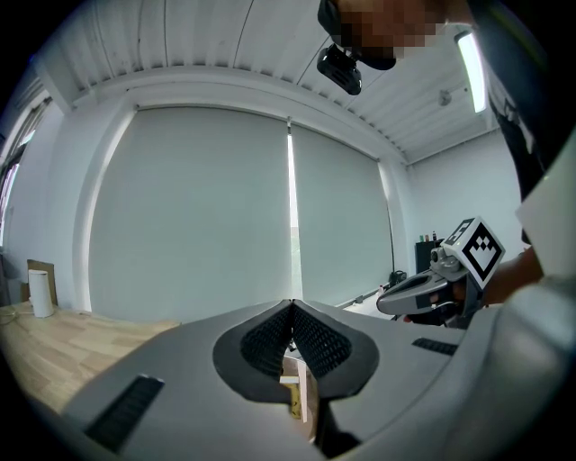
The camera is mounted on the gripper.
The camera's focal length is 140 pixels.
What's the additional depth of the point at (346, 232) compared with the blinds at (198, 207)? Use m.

0.547

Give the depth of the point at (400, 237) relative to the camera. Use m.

1.758

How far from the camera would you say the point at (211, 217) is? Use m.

0.931

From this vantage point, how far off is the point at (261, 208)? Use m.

1.112

